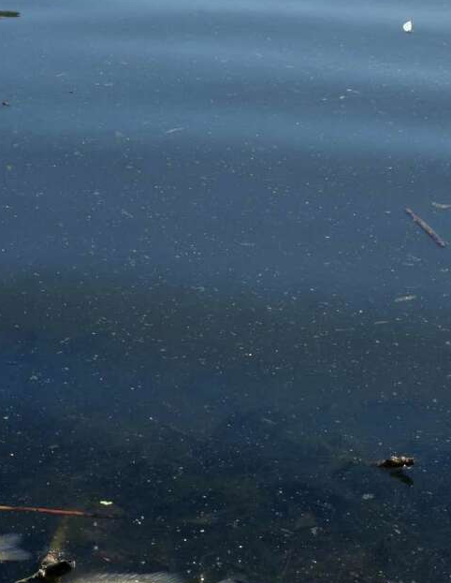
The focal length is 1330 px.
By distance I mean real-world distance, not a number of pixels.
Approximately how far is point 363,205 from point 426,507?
176 centimetres

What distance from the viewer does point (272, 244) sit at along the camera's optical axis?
448 centimetres

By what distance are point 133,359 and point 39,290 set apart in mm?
510

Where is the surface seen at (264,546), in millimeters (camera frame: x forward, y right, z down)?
(3073, 90, 590)

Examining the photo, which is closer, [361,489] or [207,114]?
[361,489]

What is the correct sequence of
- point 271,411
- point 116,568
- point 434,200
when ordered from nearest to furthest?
1. point 116,568
2. point 271,411
3. point 434,200

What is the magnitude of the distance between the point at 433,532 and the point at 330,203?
6.16 ft

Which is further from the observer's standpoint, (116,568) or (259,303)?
(259,303)

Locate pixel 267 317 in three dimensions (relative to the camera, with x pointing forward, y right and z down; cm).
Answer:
(403, 13, 8)

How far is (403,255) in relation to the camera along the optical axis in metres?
4.40

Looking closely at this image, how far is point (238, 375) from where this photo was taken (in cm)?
375

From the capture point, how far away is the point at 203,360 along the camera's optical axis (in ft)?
12.5

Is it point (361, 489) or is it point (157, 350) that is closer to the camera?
point (361, 489)

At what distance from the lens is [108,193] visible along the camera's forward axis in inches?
191

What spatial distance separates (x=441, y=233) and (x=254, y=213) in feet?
2.16

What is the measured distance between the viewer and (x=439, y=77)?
6015mm

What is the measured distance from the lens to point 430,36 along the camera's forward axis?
259 inches

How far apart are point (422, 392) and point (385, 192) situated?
1349 millimetres

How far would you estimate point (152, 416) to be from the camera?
3542 mm

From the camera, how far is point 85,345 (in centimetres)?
390

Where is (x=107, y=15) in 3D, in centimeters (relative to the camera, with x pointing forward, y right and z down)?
(693, -62, -144)

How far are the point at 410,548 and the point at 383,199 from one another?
1966mm

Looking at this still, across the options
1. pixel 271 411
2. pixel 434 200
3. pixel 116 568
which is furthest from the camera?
pixel 434 200
